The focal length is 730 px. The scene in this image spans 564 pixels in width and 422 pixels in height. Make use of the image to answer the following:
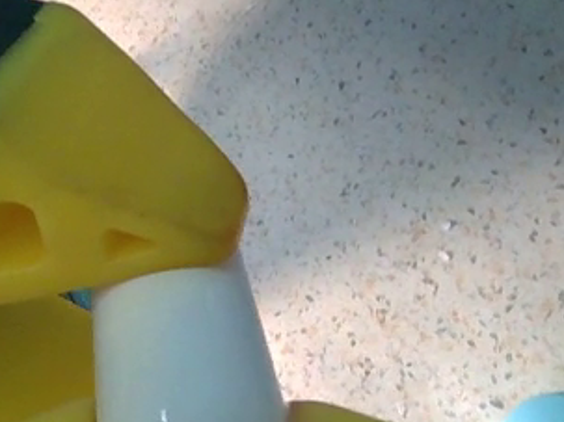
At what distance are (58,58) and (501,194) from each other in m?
0.204

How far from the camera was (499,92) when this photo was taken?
0.267 meters

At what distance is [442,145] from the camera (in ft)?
0.921

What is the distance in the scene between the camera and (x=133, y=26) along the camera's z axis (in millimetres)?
454

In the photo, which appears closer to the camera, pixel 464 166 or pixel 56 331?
pixel 56 331

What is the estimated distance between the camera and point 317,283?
1.037ft

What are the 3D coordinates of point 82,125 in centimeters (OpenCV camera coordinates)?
(-2.3, -1.0, 8.2)

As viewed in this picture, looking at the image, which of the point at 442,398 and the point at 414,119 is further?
the point at 414,119

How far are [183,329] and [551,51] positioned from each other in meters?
0.211

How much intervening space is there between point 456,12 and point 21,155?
0.239 metres

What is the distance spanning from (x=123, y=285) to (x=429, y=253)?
205 millimetres

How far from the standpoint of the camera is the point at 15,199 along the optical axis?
7.7 centimetres

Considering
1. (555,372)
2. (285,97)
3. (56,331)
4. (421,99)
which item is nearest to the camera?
(56,331)

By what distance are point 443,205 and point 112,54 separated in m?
0.202

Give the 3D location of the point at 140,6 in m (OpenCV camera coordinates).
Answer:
(-0.090, -0.131, 0.452)

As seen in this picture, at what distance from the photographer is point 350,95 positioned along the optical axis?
1.039 ft

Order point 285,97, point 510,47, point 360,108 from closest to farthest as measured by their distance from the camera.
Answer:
point 510,47 < point 360,108 < point 285,97

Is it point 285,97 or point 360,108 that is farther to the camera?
point 285,97

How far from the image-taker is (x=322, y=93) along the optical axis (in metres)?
0.329

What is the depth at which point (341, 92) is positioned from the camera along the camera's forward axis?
0.320 metres

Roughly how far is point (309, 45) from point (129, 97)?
10.15 inches

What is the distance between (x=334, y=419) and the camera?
8.5 centimetres

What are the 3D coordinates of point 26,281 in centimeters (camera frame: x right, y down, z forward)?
(-3.0, 0.8, 8.3)
